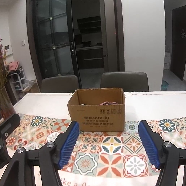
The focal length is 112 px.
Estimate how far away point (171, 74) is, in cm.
300.2
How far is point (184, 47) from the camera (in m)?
2.30
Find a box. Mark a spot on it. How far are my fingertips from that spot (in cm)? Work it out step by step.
Where the fingertips would meet: pixel (109, 123), depth: about 12.9 cm
Box: pixel (97, 111), depth: about 42.6 cm
Forward = object depth - fingertip depth = 42.6 - 12.9 = 29.7 cm
Right of the fingertips: about -4.6 cm
Down from the fingertips: about 3.3 cm
Straight-line distance = sqrt(forward^2 + right^2 + down^2) = sqrt(29.7^2 + (-4.6)^2 + 3.3^2) = 30.2 cm
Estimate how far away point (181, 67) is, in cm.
259.5
